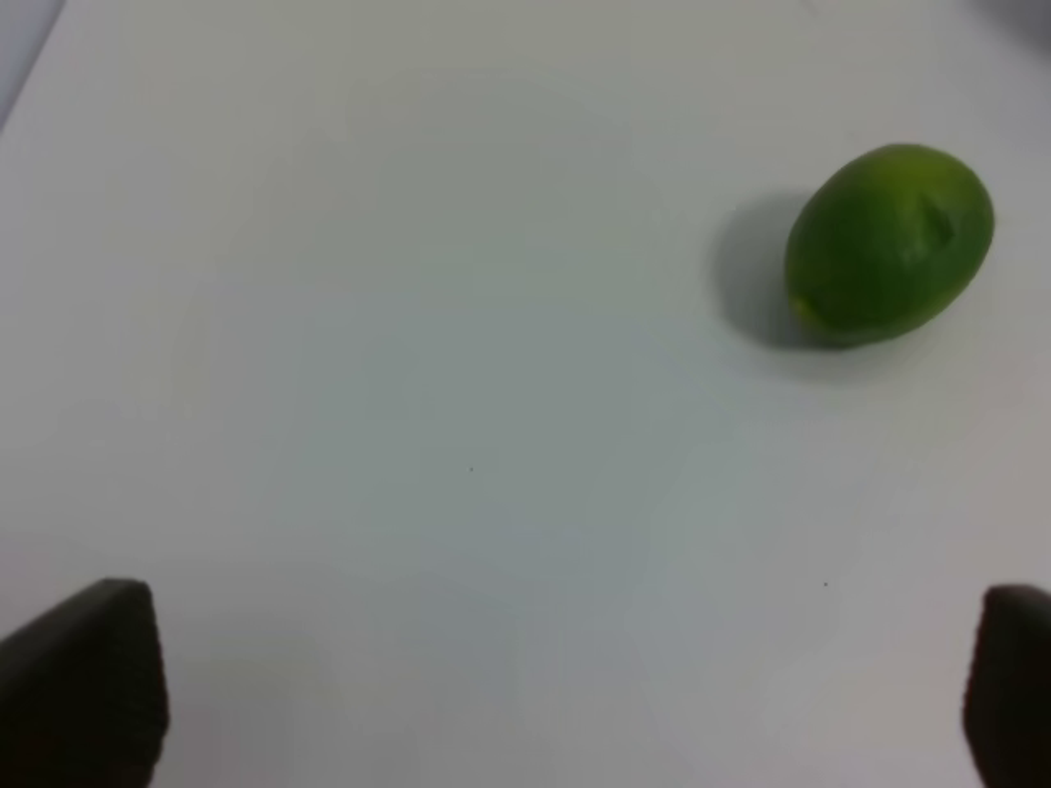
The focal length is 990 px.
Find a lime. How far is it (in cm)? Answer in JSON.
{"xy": [889, 242], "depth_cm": 35.9}
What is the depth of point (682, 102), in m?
0.471
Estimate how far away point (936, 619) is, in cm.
35.9
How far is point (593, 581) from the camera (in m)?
0.363
